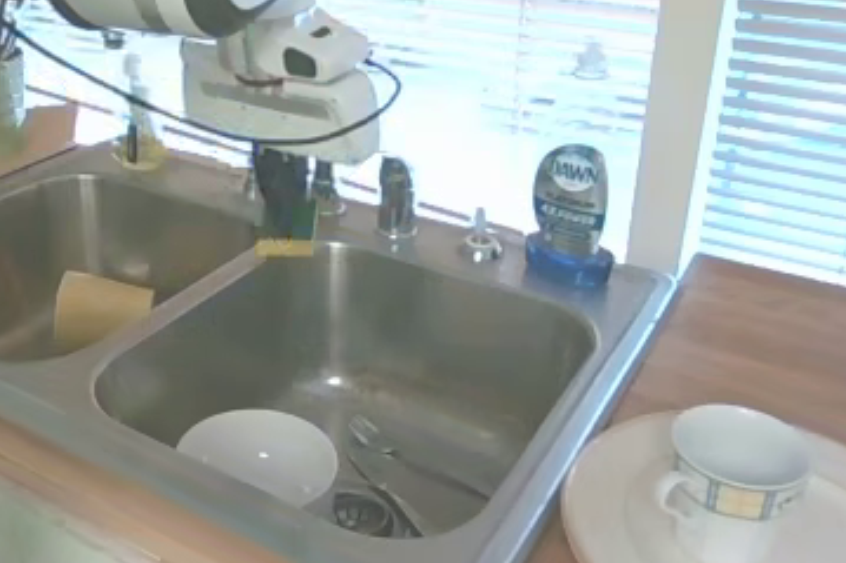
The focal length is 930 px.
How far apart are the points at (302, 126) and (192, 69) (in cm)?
12.7
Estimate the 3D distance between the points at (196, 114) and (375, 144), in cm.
18.4
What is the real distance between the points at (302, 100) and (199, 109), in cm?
12.6
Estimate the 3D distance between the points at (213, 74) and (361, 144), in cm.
15.7
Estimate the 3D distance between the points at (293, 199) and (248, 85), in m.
0.119
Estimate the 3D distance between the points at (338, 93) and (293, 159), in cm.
10.0
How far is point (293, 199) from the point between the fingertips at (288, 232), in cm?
4.6
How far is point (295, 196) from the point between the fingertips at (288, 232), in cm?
4.7
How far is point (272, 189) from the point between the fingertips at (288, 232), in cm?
5.1
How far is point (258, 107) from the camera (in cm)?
80.3
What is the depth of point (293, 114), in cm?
78.1
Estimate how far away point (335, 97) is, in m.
0.734
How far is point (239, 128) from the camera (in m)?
0.830
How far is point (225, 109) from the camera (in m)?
0.831
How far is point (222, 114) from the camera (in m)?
0.836
